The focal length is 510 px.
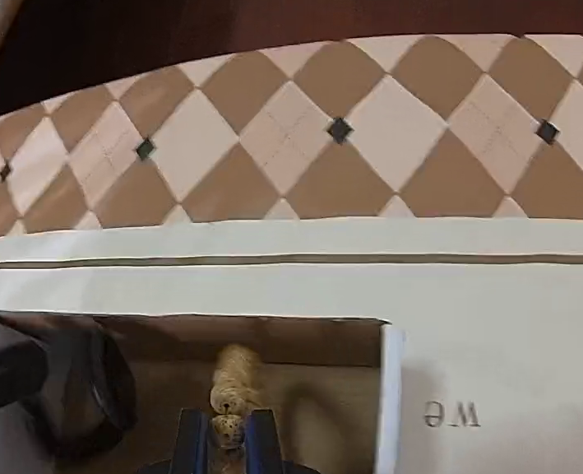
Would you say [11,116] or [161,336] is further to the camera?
[11,116]

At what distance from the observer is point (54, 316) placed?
20.2cm

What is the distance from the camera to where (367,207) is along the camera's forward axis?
0.857 feet

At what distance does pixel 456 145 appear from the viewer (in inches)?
10.46

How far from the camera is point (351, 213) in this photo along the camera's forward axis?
0.859ft

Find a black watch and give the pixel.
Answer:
(84, 395)

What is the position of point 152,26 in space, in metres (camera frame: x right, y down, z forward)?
(-0.295, -0.479, 1.041)

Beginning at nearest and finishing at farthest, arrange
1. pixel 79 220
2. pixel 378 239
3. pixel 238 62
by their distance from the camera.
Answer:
pixel 378 239, pixel 79 220, pixel 238 62

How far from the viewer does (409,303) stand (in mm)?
238

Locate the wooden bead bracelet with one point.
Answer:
(235, 386)

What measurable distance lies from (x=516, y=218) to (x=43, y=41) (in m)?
1.256

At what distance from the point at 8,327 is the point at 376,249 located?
0.183 metres

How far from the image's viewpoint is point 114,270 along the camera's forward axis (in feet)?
0.908

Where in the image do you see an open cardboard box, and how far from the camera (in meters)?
(393, 395), 0.157 meters

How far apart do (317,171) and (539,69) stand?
15.7cm

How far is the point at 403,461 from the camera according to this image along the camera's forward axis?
20.9cm

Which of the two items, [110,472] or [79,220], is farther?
[79,220]

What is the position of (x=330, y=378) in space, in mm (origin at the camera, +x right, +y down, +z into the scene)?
(19, 64, 226)

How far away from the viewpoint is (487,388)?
21.4cm

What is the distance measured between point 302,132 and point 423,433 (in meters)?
0.174
